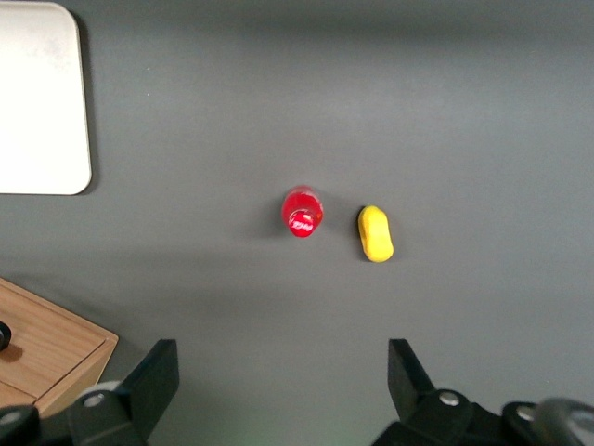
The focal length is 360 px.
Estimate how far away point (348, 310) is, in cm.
58.9
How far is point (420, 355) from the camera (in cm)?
60.4
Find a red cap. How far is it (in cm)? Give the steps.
Pixel: (302, 218)
Edges: (301, 210), (301, 236)
Span in pixels = 236 - 210 = 26 px
Physical span ~ 2.8 cm
Distance from the camera = focal length * physical span / span in pixels = 360 * 2.8 / 26 = 38.8 cm
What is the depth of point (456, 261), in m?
0.57
